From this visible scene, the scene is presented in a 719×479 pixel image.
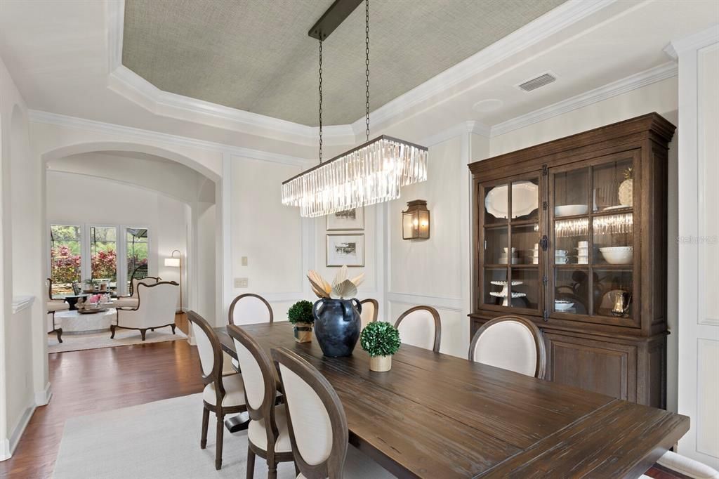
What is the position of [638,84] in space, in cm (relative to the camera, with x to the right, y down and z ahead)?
(194, -108, 270)

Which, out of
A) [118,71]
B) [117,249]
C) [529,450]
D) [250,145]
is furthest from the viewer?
[117,249]

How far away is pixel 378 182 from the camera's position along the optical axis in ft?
7.84

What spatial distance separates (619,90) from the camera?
2.80m

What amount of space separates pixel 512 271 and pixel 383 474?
211cm

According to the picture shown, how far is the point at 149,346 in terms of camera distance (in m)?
5.75

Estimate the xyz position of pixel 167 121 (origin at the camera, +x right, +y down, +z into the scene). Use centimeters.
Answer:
(-176, -108, 355)

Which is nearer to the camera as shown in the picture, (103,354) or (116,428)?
(116,428)

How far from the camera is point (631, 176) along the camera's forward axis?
246 cm

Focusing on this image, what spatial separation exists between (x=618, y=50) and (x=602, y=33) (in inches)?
10.5

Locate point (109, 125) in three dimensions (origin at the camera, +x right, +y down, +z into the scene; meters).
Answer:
(-2.33, -1.07, 3.62)

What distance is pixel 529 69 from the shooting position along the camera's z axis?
2.60 metres

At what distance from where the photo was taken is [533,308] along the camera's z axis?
2.95 metres

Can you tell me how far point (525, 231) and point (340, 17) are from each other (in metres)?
2.05

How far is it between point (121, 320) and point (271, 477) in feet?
19.2

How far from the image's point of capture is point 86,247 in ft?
30.8

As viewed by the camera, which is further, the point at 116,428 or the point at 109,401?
the point at 109,401

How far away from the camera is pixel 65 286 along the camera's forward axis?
916cm

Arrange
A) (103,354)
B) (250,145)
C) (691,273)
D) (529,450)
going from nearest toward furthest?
(529,450), (691,273), (250,145), (103,354)

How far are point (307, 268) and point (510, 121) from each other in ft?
9.05

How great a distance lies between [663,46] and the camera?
7.48ft

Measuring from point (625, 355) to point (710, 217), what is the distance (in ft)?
3.03

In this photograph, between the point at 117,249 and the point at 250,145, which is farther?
the point at 117,249
